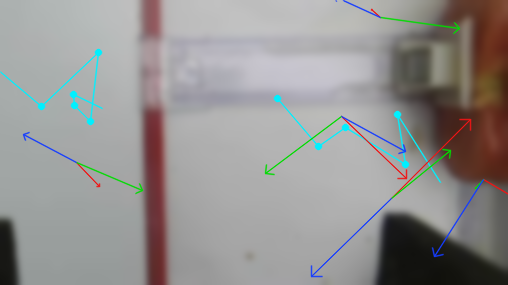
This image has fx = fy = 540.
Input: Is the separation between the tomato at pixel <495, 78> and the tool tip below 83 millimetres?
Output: no
